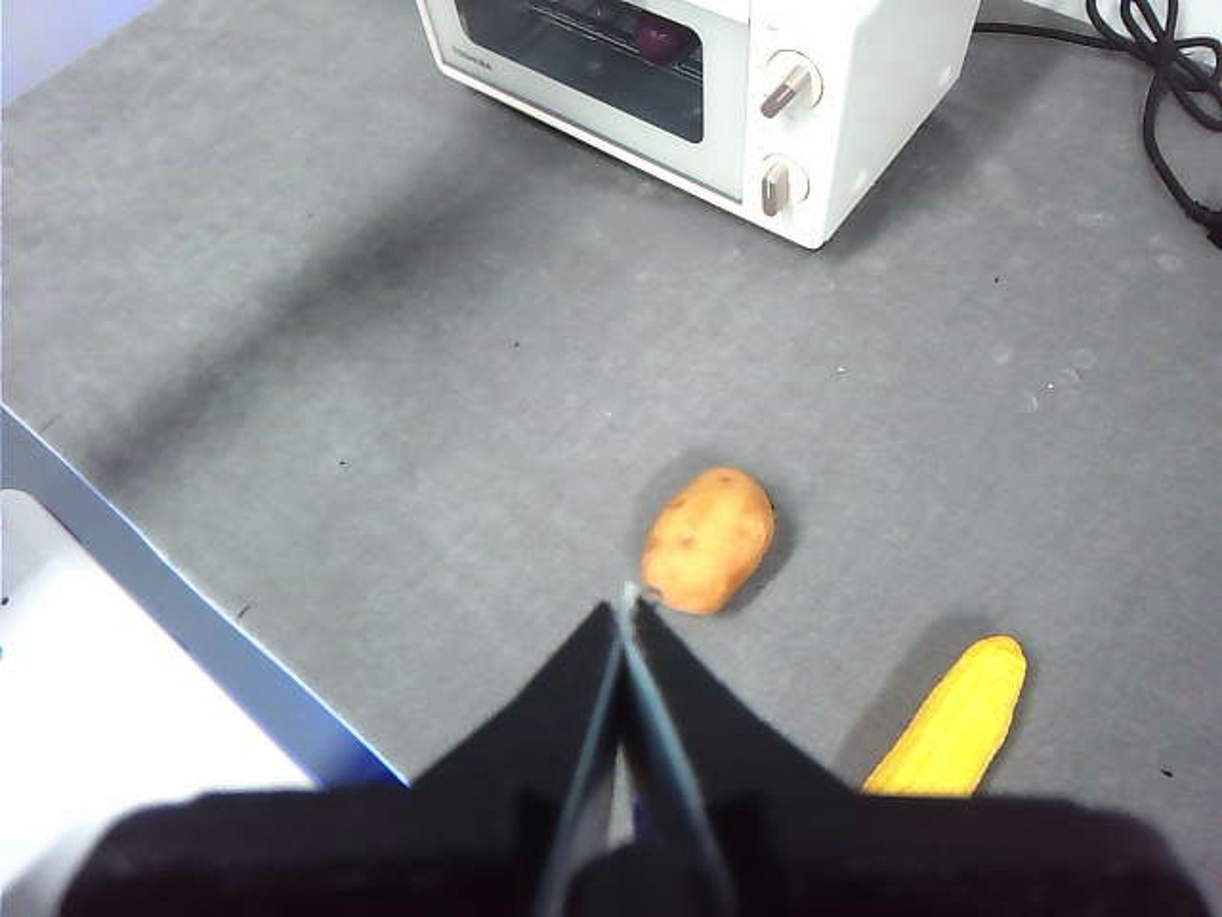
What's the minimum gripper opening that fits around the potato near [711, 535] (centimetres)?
6.0cm.
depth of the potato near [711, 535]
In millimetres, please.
471mm.
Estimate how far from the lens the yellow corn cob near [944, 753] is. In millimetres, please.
421mm.
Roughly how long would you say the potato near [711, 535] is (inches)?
3.4in.
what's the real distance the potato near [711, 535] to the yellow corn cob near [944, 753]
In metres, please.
0.156m.
